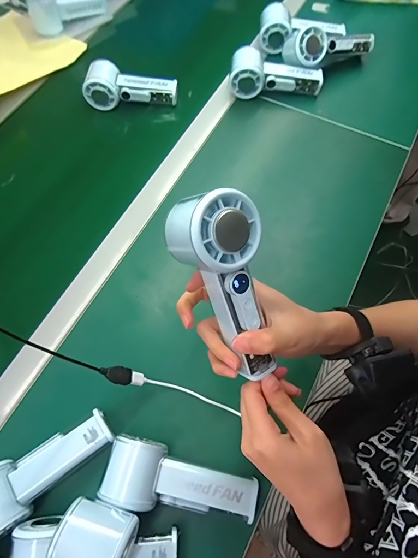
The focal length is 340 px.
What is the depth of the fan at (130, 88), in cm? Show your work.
Endpoints: (84, 79), (175, 105)
Real size ≈ 16.1 cm
Size in the image = √((175 - 84)² + (105 - 79)²) = 95 px
Distance = focal length × real size / size in the image = 340 × 16.1 / 95 = 57.6 cm
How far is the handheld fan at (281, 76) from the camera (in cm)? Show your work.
Endpoints: (230, 72), (322, 72)
Real size ≈ 15.5 cm
Size in the image = 322 - 230 = 92 px
Distance = focal length × real size / size in the image = 340 × 15.5 / 92 = 57.3 cm
